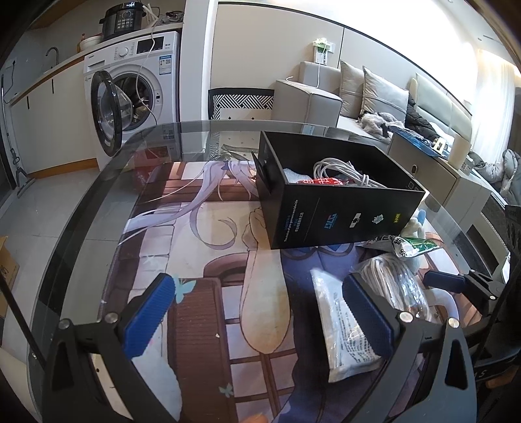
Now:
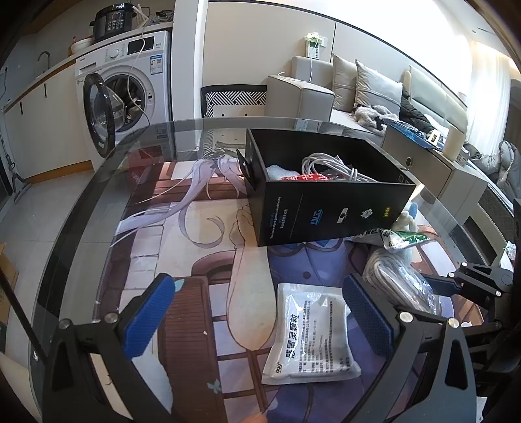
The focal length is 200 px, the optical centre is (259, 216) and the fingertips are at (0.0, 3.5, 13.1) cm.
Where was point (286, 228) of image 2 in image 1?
[300, 231]
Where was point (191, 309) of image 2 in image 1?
[204, 311]
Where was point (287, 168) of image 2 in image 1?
[299, 172]
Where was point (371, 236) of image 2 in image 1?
[382, 242]
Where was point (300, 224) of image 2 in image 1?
[314, 228]
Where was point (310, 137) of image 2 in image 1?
[322, 142]
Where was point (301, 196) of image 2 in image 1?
[318, 199]
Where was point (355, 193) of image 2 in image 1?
[366, 198]
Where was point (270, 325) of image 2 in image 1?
[283, 329]
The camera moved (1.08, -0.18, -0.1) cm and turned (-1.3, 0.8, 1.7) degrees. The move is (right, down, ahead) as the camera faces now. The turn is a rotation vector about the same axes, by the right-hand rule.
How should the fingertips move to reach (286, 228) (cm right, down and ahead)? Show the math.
Match in image 1: (300, 231)
Lens distortion: too large to triangulate
Estimated depth ~ 17.8 cm
Right of the camera = (x - centre x) * depth / focal length = (286 - 259) * 17.8 / 200 = 2.4 cm
Down from the camera = (y - centre y) * depth / focal length = (228 - 216) * 17.8 / 200 = 1.1 cm
From the fingertips = (right, down, depth) - fingertips = (2.4, 1.1, 17.8) - (0.0, 3.5, 13.1) = (2.4, -2.4, 4.7) cm
Is that point where the fingertips would close? no
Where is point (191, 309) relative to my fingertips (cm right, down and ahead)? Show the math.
Match in image 1: (204, 311)
Lens distortion: too large to triangulate
Estimated depth ~ 13.9 cm
Right of the camera ~ -5.3 cm
Down from the camera ~ 7.3 cm
From the fingertips = (right, down, depth) - fingertips = (-5.3, 7.3, 13.9) - (0.0, 3.5, 13.1) = (-5.3, 3.8, 0.8) cm
Is that point where the fingertips would close? no
